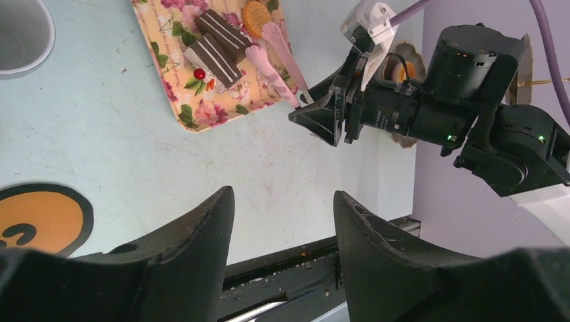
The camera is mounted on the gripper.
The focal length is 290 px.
Prompt: If this picture were projected onto a translucent screen, which side would the mug seen at (26, 21) be on for someone watching from behind it: right or left?
1) left
2) right
Response: 2)

Prompt: Should the camera swing right or left to bring the mug seen at (26, 21) toward the centre of the view?
1) right
2) left
Response: 2)

